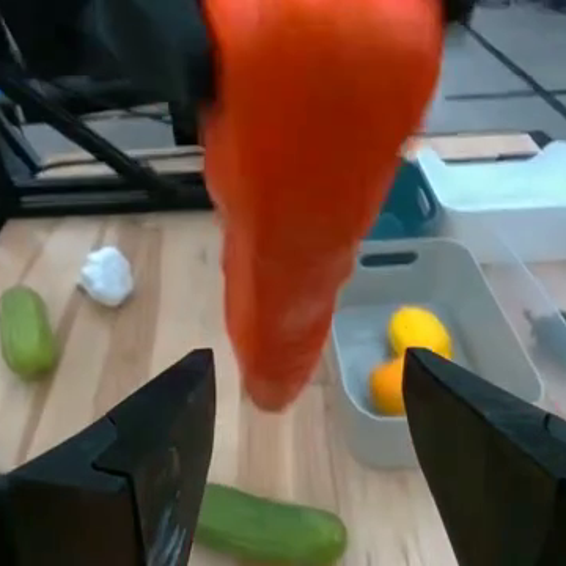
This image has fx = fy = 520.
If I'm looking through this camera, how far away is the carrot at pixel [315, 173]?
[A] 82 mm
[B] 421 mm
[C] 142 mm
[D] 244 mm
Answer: [A]
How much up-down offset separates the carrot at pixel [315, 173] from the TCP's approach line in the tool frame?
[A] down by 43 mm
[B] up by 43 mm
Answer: [B]
